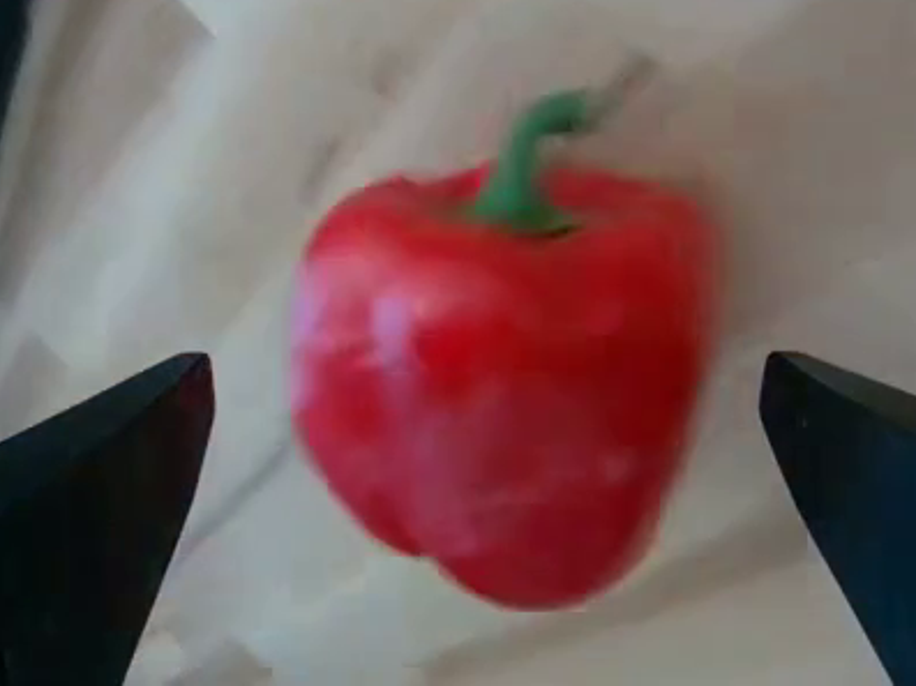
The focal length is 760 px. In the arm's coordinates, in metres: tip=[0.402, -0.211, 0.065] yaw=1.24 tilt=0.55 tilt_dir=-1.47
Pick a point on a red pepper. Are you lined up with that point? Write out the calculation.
Red pepper: at (508, 292)
Where the gripper would land: (551, 339)
Gap right in the image ≈ -0.008 m
Gap up in the image ≈ 0.006 m
Image right, in the arm's axes = (cos(yaw), sin(yaw)) = (cos(1.24), sin(1.24)) = (0.325, 0.946)
Image up, in the arm's axes = (-sin(yaw), cos(yaw)) = (-0.946, 0.325)
Move = gap right * image right + gap up * image up = -0.008 * (0.325, 0.946) + 0.006 * (-0.946, 0.325) = (-0.008, -0.006) m
Goal = tip + move = (0.402, -0.211) + (-0.008, -0.006) = (0.394, -0.217) m
Length of the move = sqrt((-0.008)^2 + (-0.006)^2) = 0.010 m
Lined up (within 0.02 m)? 0.010 < 0.02, so yes
